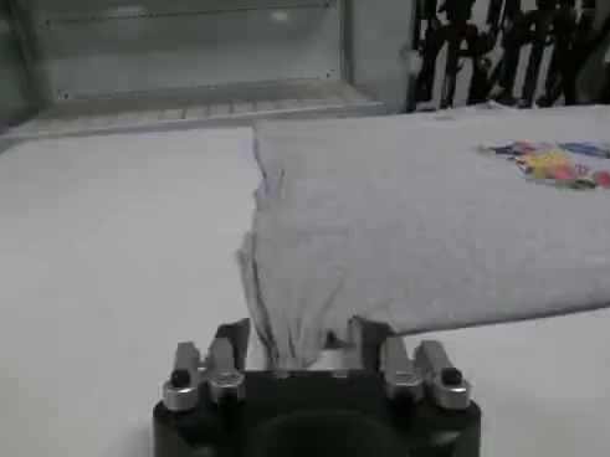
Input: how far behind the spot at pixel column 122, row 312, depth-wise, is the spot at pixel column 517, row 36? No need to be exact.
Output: 84 cm
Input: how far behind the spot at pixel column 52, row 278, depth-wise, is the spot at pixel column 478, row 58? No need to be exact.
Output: 72 cm
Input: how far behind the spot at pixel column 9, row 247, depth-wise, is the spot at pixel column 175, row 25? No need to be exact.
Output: 84 cm
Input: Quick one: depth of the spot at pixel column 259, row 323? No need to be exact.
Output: 24 cm
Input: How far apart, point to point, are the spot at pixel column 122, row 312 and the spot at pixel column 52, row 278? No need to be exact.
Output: 7 cm
